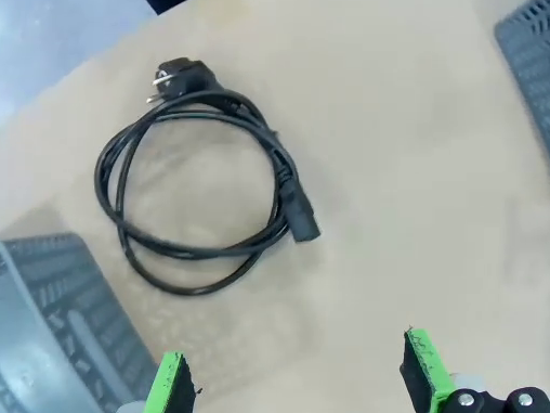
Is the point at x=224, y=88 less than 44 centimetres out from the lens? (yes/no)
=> yes
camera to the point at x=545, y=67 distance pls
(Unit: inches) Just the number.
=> 11.0
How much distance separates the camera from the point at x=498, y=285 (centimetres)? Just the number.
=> 33.7
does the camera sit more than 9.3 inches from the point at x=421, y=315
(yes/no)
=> yes
